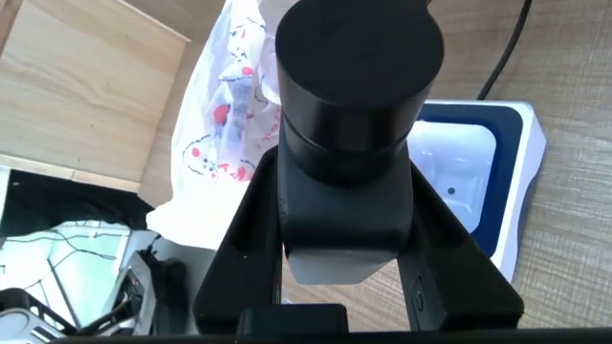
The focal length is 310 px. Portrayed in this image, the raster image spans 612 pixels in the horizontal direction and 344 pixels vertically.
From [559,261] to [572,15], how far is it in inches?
6.42

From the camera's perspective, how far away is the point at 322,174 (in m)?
0.08

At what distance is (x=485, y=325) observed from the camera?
0.215ft

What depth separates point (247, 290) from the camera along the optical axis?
7.1cm

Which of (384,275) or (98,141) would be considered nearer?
(384,275)

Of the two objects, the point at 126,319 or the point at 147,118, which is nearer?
the point at 147,118

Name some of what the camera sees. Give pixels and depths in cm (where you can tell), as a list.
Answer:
- scanner [478,182]: 16.9 cm
- pump bottle [359,58]: 5.5 cm
- shopping bag [225,124]

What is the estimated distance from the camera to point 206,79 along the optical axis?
1.122 ft

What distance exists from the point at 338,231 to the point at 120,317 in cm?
193.9

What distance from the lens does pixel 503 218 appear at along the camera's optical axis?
0.525 ft

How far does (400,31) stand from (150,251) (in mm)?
1904

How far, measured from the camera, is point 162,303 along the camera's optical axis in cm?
151.6

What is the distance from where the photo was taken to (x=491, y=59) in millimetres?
238

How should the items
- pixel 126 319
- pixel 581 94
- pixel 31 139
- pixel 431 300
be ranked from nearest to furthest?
1. pixel 431 300
2. pixel 581 94
3. pixel 31 139
4. pixel 126 319

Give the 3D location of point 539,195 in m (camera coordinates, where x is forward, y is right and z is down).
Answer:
(0.201, 0.155, 0.017)

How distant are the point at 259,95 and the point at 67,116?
0.38 metres

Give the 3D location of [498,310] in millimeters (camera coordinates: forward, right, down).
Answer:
(65, 42, 30)

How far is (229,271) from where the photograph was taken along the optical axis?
0.07m
